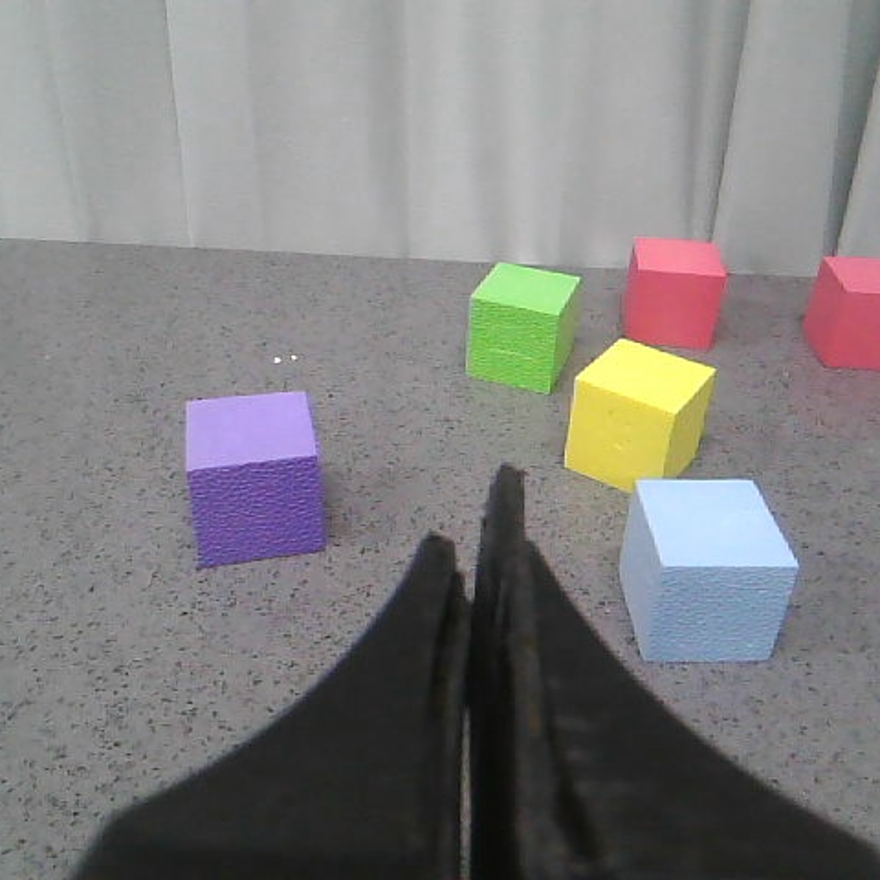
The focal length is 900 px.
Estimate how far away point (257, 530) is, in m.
0.436
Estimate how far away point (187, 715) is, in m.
0.369
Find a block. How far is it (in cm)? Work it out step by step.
Pixel: (708, 563)
Endpoints: (708, 481), (708, 660)
Size in the image = 660 − 481 = 179 px
True size ≈ 8.1 cm
Depth = focal length × true size / size in the image = 900 × 8.1 / 179 = 40.7 cm
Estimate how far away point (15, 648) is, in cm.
39.3
